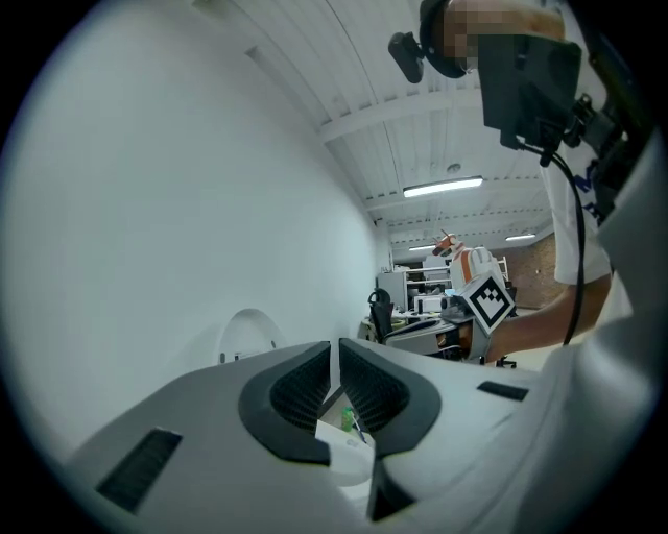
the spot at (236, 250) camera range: 65.3 centimetres
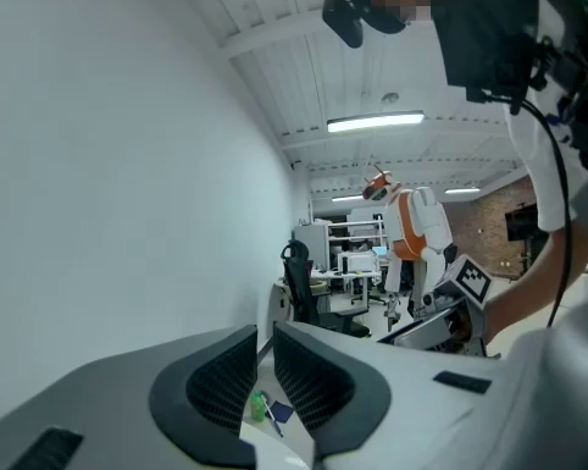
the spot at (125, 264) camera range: 48.0 centimetres
